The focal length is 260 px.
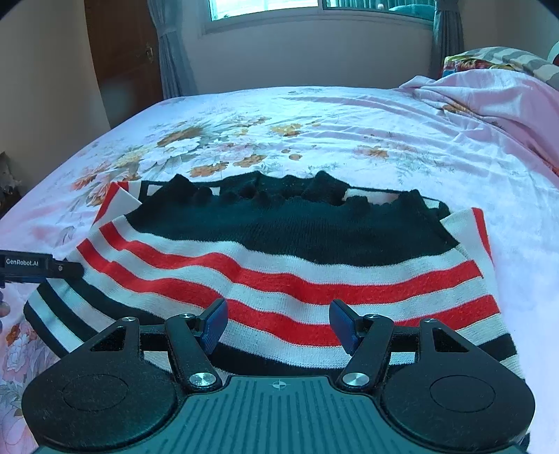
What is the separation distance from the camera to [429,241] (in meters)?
0.199

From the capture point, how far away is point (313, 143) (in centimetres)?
42.8

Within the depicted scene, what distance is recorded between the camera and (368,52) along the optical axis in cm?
126.4

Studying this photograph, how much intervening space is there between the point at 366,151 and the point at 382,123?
17.8 centimetres

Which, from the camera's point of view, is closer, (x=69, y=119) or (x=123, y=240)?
(x=123, y=240)

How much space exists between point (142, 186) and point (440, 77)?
1.696m

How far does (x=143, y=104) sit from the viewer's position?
1.816 meters

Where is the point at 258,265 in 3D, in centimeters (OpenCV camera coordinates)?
(-1.5, 1.9, 20.5)

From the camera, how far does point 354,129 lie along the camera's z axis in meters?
0.468

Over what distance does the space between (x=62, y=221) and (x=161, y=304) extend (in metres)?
0.367

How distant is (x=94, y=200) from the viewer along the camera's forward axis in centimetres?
38.8

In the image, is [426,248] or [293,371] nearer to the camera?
[293,371]

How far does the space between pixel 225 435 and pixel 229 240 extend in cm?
18.9

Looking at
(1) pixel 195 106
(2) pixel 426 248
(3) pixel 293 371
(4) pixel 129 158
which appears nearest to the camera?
(3) pixel 293 371

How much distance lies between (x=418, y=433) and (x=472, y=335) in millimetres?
139

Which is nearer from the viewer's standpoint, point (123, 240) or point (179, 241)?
point (179, 241)

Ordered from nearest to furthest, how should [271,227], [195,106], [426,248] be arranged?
1. [426,248]
2. [271,227]
3. [195,106]

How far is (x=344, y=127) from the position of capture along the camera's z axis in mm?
477

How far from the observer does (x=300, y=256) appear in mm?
208

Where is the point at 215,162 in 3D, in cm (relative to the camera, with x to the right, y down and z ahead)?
(-10.3, -13.1, 41.1)

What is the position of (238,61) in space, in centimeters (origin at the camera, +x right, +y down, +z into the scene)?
(-27.0, -124.8, 148.8)

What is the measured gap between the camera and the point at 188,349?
0.232 feet

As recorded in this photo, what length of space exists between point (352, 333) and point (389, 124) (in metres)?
0.534
